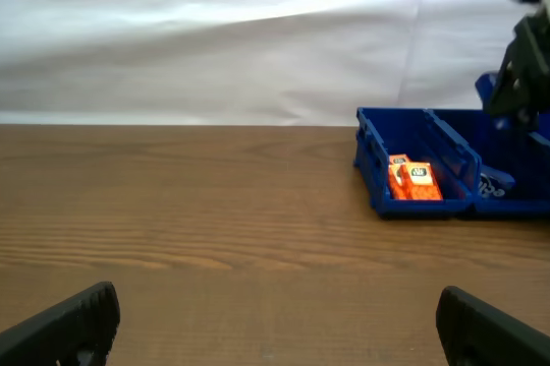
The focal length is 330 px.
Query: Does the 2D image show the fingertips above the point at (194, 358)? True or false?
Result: true
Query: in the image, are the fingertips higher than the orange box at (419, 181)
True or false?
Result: false
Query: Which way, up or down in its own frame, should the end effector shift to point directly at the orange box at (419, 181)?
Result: down
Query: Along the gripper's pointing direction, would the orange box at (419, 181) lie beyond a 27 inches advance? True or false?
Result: false
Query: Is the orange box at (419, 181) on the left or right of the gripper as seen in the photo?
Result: right
